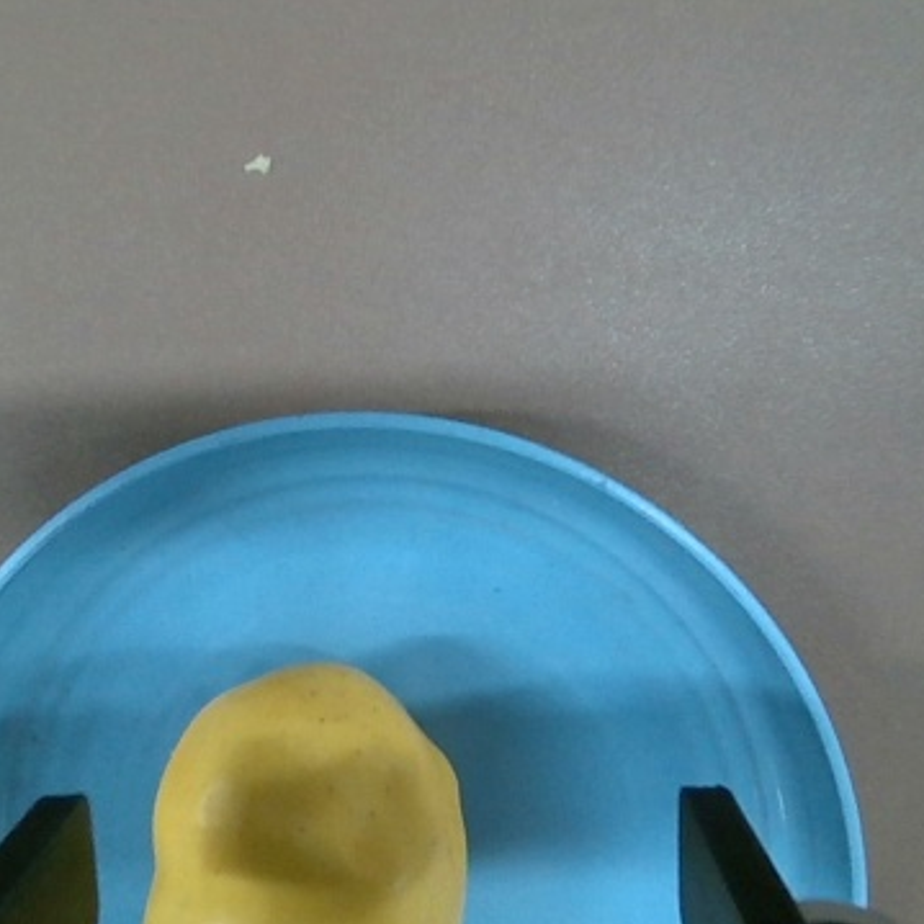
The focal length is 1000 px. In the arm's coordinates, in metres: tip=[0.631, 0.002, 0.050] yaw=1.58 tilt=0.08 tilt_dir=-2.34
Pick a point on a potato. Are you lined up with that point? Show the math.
Potato: at (307, 878)
Going straight down, the gripper lands at: (395, 792)
Gap right in the picture ≈ -0.013 m
Gap up in the picture ≈ -0.009 m
Picture right, in the arm's axes = (cos(yaw), sin(yaw)) = (cos(1.58), sin(1.58)) = (-0.009, 1.000)
Picture up, in the arm's axes = (-sin(yaw), cos(yaw)) = (-1.000, -0.009)
Move = gap right * picture right + gap up * picture up = -0.013 * (-0.009, 1.000) + (-0.009) * (-1.000, -0.009) = (0.009, -0.013) m
Goal = tip + move = (0.631, 0.002) + (0.009, -0.013) = (0.640, -0.011) m
Distance to move = sqrt(0.009^2 + (-0.013)^2) = 0.016 m
Lined up (within 0.02 m)? 0.016 < 0.02, so yes
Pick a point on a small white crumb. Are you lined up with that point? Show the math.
Small white crumb: at (256, 163)
Going straight down, the gripper lands at: (395, 792)
Gap right in the picture ≈ -0.032 m
Gap up in the picture ≈ 0.119 m
Picture right, in the arm's axes = (cos(yaw), sin(yaw)) = (cos(1.58), sin(1.58)) = (-0.009, 1.000)
Picture up, in the arm's axes = (-sin(yaw), cos(yaw)) = (-1.000, -0.009)
Move = gap right * picture right + gap up * picture up = -0.032 * (-0.009, 1.000) + 0.119 * (-1.000, -0.009) = (-0.119, -0.033) m
Goal = tip + move = (0.631, 0.002) + (-0.119, -0.033) = (0.512, -0.031) m
Distance to move = sqrt((-0.119)^2 + (-0.033)^2) = 0.123 m
Lined up (within 0.02 m)? 0.123 >= 0.02, so no
